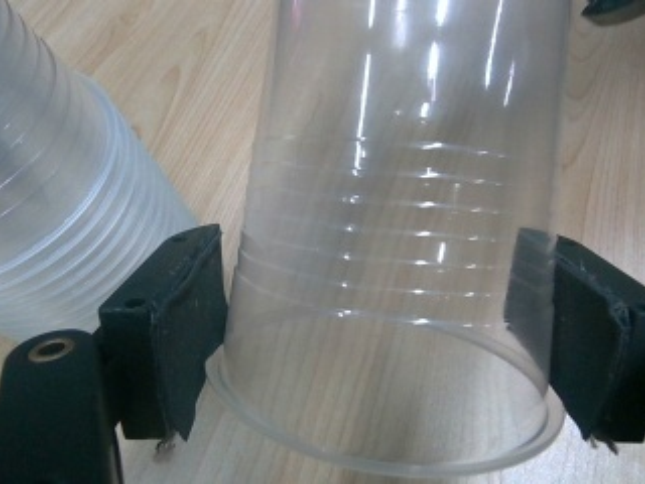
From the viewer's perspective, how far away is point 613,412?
0.07 m

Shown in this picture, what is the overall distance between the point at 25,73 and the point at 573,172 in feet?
0.68

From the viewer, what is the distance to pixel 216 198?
0.701ft

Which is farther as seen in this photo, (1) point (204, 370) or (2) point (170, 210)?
(2) point (170, 210)

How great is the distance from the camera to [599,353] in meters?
0.07

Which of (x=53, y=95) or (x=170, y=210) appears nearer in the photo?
(x=53, y=95)

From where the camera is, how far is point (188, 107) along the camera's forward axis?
0.813ft

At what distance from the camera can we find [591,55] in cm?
23.5

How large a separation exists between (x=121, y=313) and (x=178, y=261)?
19 mm

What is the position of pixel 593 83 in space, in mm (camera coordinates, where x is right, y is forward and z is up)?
(141, 224, 82)

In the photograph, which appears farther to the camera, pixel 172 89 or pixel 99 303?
pixel 172 89

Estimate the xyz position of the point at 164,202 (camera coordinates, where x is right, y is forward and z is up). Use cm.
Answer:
(-5.0, 13.8, 1.2)

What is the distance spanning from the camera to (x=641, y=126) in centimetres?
20.8

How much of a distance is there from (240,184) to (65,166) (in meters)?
0.12

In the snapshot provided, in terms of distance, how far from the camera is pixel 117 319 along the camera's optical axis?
0.07m

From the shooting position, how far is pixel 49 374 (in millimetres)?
61

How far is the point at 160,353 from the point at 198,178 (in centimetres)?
16.3
